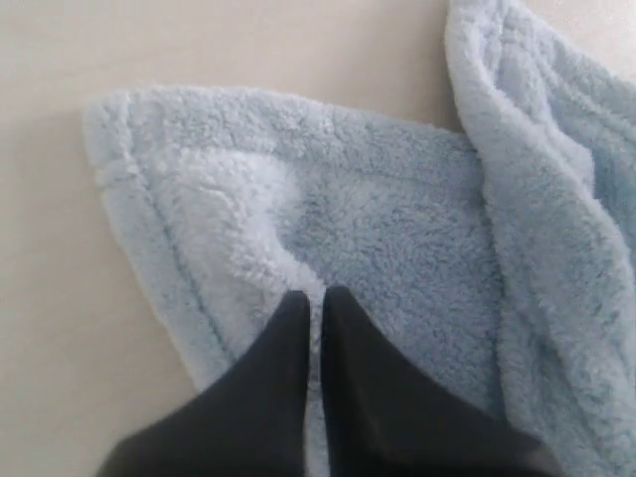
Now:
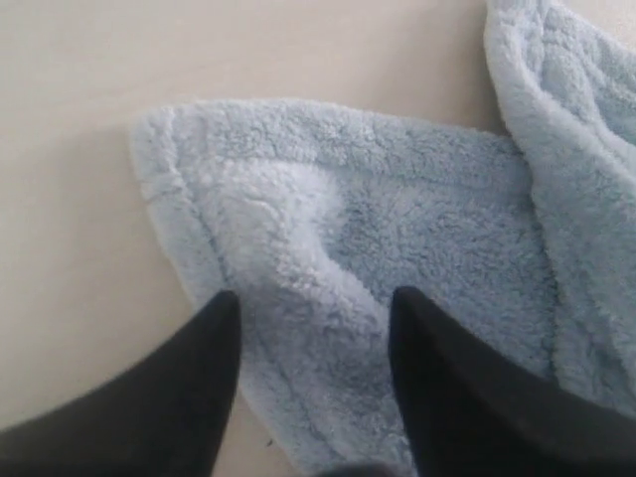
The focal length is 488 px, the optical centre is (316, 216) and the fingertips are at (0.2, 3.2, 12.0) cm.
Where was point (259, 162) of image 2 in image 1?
[216, 151]
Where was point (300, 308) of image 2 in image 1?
[252, 297]
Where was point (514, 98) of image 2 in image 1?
[470, 96]
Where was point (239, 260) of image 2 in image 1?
[193, 249]
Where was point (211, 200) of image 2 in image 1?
[166, 188]
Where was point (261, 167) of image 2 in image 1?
[218, 156]
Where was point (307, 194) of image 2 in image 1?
[264, 184]
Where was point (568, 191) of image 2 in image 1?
[516, 188]
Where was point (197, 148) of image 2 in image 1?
[153, 135]
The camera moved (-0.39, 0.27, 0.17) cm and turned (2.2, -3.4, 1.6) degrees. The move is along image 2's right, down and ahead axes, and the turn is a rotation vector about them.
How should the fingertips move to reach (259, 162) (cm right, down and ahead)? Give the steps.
Same point in image 1: (216, 151)
Lens distortion: small
Corrected for the turn = (216, 151) rotated by (-2.2, 3.4, -1.6) degrees = (245, 173)
Parallax in x = 245 - 259 = -14 px
Pixels from centre = 245 - 316 = -71 px
Depth = (focal length · move right - pixels from centre · move ahead) / parallax = (488 · (-0.39) - (-71) · 0.17) / (-14) = (-190.32 - (-12.07)) / (-14) = -178.25 / (-14) = 12.7 cm
Right of the camera = (x - centre x) · depth / focal length = (259 - 316) · 12.7 / 488 = -1.5 cm
Down from the camera = (y - centre y) · depth / focal length = (162 - 216) · 12.7 / 488 = -1.4 cm
Offset = (right, down, depth) - fingertips = (-1.5, -1.4, 12.7) - (0.2, 3.2, 12.0) = (-1.7, -4.6, 0.7) cm
Would the fingertips close on that exact spot? no
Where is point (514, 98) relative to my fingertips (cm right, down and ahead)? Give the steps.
Same point in image 1: (470, 96)
Lens distortion: small
Corrected for the turn = (470, 96) rotated by (-2.2, 3.4, -1.6) degrees = (498, 109)
Parallax in x = 498 - 514 = -16 px
Pixels from centre = 498 - 316 = 182 px
Depth = (focal length · move right - pixels from centre · move ahead) / parallax = (488 · (-0.39) - 182 · 0.17) / (-16) = (-190.32 - 30.94) / (-16) = -221.26 / (-16) = 13.8 cm
Right of the camera = (x - centre x) · depth / focal length = (514 - 316) · 13.8 / 488 = 5.6 cm
Down from the camera = (y - centre y) · depth / focal length = (98 - 216) · 13.8 / 488 = -3.3 cm
Offset = (right, down, depth) - fingertips = (5.6, -3.3, 13.8) - (0.2, 3.2, 12.0) = (5.4, -6.5, 1.8) cm
Would the fingertips close on that exact spot? no
